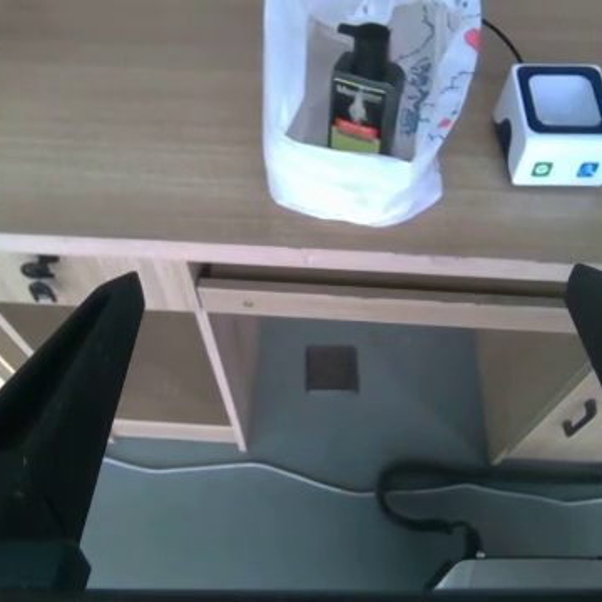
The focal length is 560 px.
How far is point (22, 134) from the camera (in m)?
0.600
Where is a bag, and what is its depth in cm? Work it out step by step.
Pixel: (360, 159)
Edge pixels: (263, 113), (459, 113)
Span in pixels = 459 - 263 = 196 px
Physical span ~ 17.3 cm
Distance from the camera = focal length * physical span / span in pixels = 560 * 17.3 / 196 = 49.4 cm
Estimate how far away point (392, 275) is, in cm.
61.0
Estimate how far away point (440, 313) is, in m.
0.632
